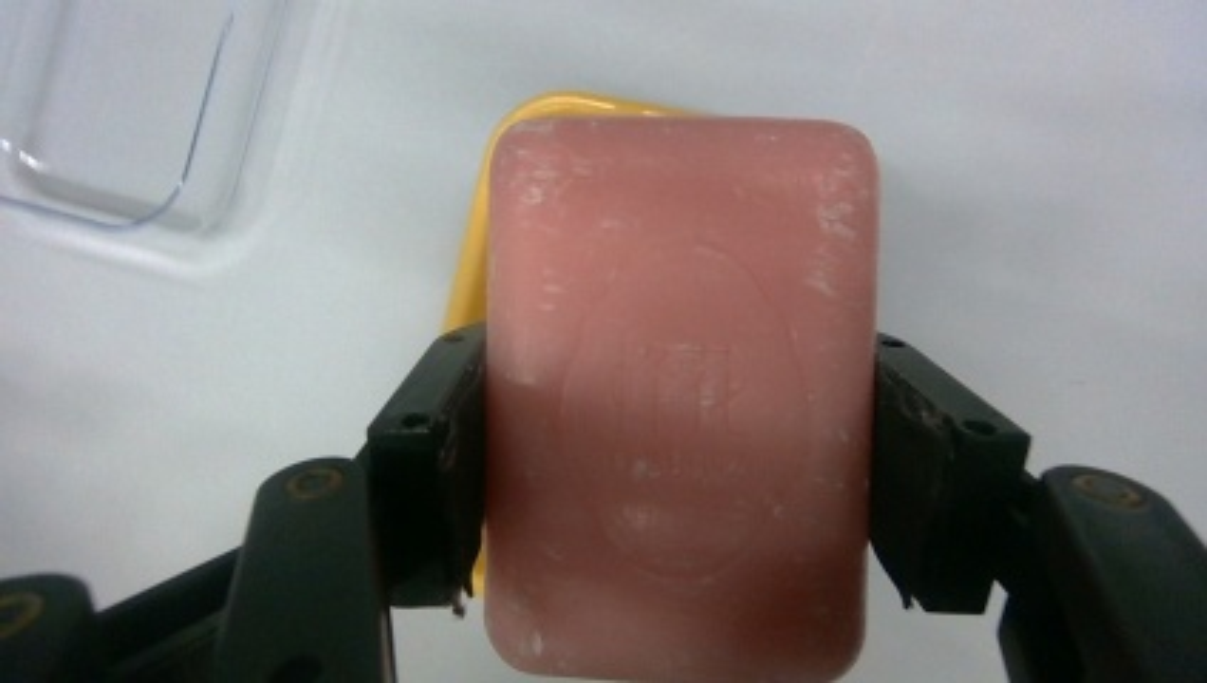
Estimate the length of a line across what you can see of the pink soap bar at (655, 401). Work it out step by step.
Physical span ≈ 4.6 cm
Edges: (488, 401), (869, 401)
Span in the image = 869 − 488 = 381 px
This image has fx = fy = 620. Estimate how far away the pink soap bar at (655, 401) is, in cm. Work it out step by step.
Depth = focal length × physical span / span in the image = 620 × 4.6 / 381 = 7.5 cm
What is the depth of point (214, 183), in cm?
20.8
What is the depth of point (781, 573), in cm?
7.1
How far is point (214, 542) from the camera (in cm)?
20.3
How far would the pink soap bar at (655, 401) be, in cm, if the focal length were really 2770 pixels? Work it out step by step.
Depth = focal length × physical span / span in the image = 2770 × 4.6 / 381 = 33.4 cm
